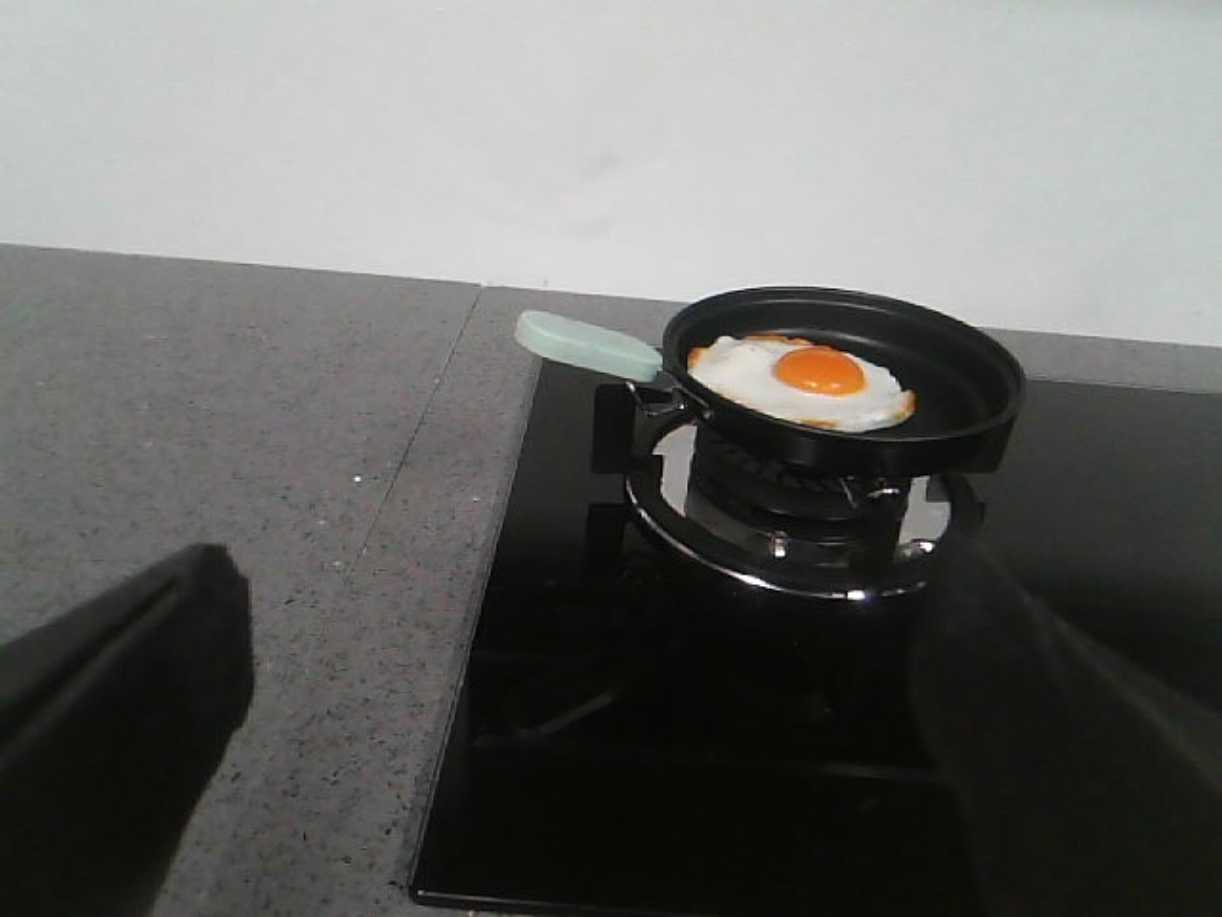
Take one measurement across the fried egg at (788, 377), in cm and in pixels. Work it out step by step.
True size ≈ 10.8 cm
Edges: (690, 353), (913, 409)
Apparent size = sqrt((913 - 690)^2 + (409 - 353)^2) = 230 px
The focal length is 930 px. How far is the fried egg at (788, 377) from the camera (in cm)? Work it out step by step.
Depth = focal length * true size / apparent size = 930 * 10.8 / 230 = 43.7 cm
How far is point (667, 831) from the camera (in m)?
0.305
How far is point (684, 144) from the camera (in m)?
0.671
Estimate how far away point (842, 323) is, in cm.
51.8
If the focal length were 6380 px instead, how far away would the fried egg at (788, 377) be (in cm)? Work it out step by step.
Depth = focal length * true size / apparent size = 6380 * 10.8 / 230 = 299.6 cm
